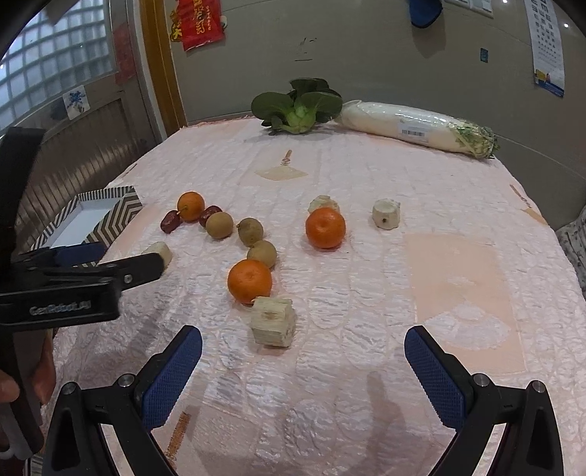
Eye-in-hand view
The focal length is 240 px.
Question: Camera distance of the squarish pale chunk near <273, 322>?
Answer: 13.4 cm.

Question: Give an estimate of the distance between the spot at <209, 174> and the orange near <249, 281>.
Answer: 25.0 cm.

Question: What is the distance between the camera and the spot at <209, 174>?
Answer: 35.1 cm.

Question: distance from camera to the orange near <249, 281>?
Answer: 16.2 cm.

